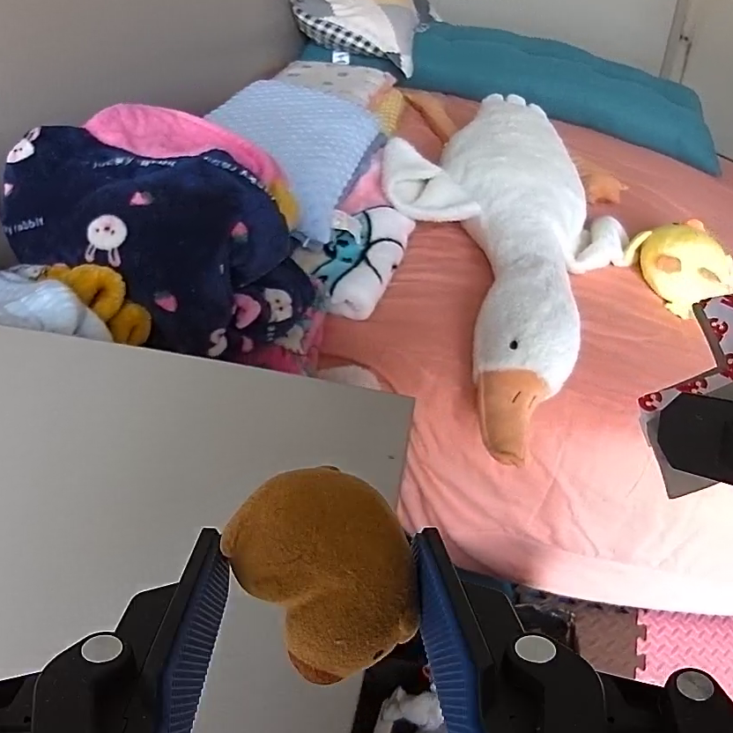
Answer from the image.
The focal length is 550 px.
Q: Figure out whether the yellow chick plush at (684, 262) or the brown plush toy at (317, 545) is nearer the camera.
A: Should be the brown plush toy.
